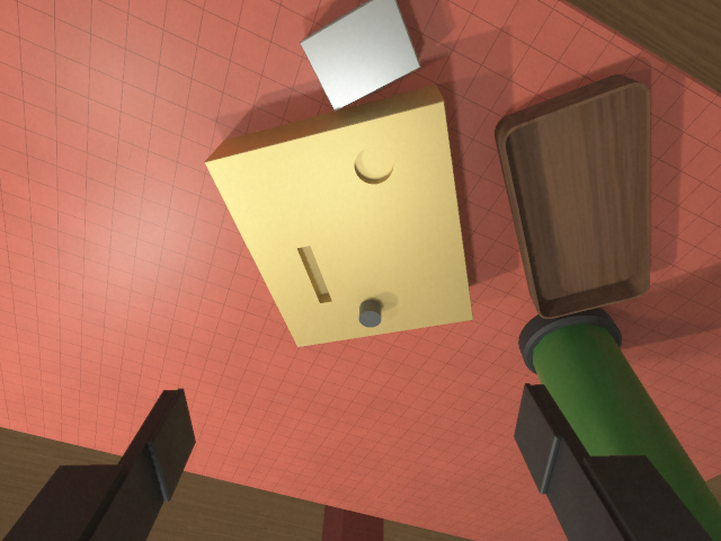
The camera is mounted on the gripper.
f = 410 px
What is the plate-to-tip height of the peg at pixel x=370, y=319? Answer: 14 mm.
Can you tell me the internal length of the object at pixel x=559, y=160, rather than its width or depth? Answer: 177 mm.
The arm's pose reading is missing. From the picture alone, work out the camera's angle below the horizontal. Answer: 53°.
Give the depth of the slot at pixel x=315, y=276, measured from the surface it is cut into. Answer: 10 mm.
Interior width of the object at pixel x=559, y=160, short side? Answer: 85 mm.
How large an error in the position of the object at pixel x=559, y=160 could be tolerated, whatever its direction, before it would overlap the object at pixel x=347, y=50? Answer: 70 mm.
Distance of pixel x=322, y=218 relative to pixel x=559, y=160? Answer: 178 mm.
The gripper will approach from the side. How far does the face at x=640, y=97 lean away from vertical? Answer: 1°.
